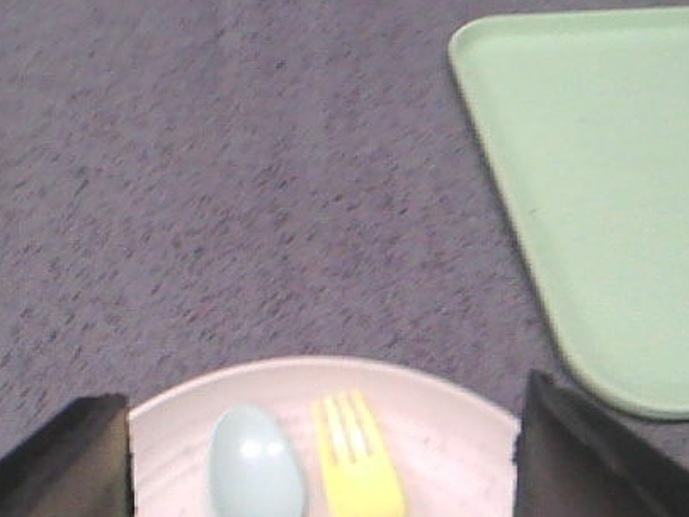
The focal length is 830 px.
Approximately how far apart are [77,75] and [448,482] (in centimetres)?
29.8

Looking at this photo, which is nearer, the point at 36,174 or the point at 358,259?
the point at 358,259

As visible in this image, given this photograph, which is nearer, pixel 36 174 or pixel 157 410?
pixel 157 410

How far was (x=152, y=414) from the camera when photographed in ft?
0.932

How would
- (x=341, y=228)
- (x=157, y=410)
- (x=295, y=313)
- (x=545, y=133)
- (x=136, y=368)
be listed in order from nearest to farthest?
(x=157, y=410), (x=136, y=368), (x=295, y=313), (x=341, y=228), (x=545, y=133)

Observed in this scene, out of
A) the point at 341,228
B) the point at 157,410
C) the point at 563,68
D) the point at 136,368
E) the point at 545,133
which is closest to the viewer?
the point at 157,410

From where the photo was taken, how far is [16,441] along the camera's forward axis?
11.89 inches

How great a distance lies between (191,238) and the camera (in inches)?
14.63

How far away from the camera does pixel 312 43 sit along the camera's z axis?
0.479 metres

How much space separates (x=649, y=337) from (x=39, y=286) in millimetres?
252

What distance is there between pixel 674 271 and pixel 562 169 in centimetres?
7.4

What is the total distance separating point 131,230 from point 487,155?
0.563ft

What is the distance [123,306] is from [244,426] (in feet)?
0.276

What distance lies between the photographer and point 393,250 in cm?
37.1

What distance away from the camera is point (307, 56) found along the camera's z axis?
18.47 inches

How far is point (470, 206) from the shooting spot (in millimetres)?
392

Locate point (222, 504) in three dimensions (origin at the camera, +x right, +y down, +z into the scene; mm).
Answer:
(-42, 84, 284)

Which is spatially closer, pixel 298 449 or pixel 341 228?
pixel 298 449

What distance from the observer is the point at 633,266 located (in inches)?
14.42

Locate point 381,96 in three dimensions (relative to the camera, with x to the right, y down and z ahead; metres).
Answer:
(0.020, -0.087, 0.447)

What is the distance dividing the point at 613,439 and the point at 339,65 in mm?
391

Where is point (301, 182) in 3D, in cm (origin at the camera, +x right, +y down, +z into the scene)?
(-2.0, -3.6, 39.9)

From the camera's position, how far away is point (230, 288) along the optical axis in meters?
0.353
